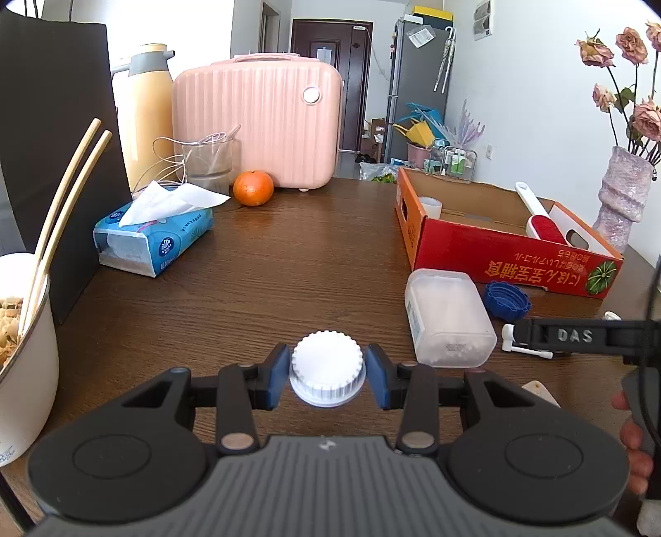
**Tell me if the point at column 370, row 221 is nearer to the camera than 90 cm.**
yep

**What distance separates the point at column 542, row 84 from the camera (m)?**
1.011 m

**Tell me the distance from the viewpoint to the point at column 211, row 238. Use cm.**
38.4 cm

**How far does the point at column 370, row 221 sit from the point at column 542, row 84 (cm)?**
139.9 cm

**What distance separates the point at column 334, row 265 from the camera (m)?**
0.349 m

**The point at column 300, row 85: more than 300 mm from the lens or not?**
yep

